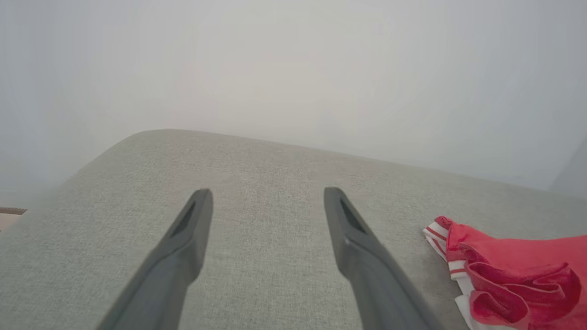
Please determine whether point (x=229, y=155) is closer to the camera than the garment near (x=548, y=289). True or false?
false
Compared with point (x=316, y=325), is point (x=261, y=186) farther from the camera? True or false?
true
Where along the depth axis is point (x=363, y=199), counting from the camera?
approximately 34.2 cm
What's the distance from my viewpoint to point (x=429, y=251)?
approximately 28.9 cm
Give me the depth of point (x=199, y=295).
approximately 22.5 cm
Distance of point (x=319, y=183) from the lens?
approximately 35.9 cm
